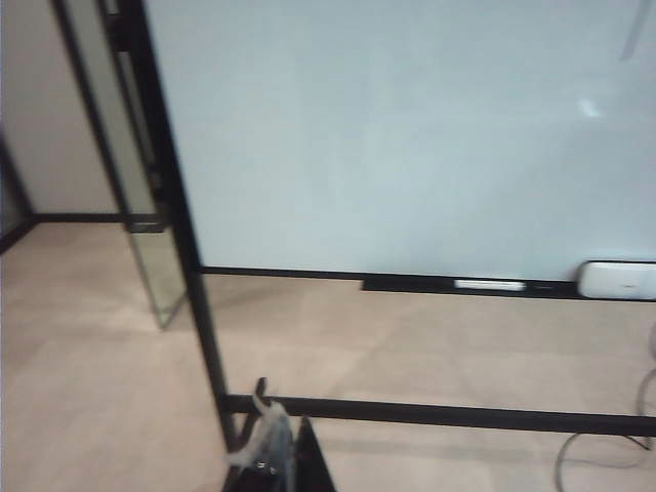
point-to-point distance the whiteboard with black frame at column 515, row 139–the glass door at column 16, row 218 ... 258.6 cm
